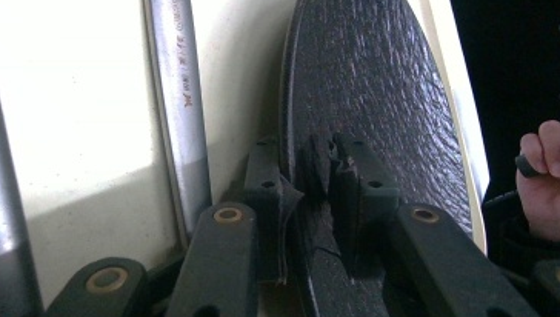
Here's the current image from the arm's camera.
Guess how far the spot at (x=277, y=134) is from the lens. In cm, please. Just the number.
10.0
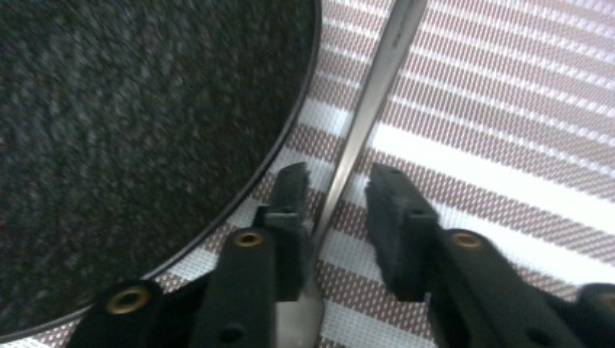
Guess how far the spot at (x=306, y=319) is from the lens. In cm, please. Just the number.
8.4
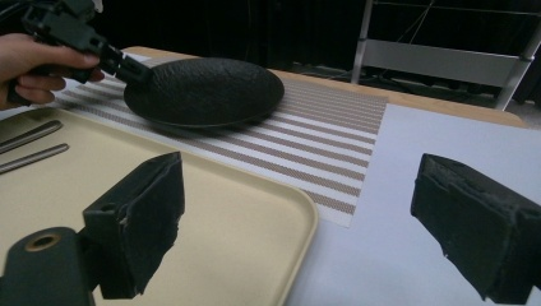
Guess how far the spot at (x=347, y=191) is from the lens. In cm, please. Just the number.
25.0
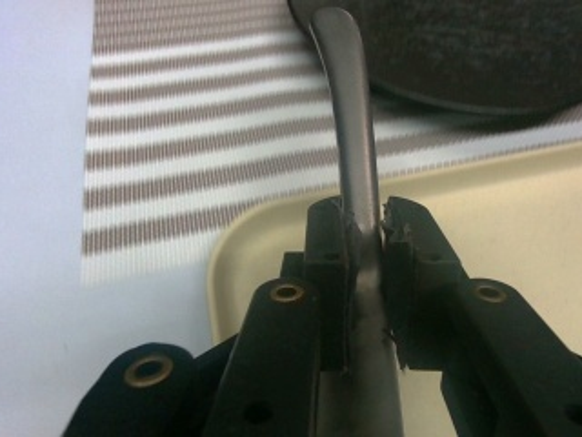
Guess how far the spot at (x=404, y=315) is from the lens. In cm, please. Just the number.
7.7
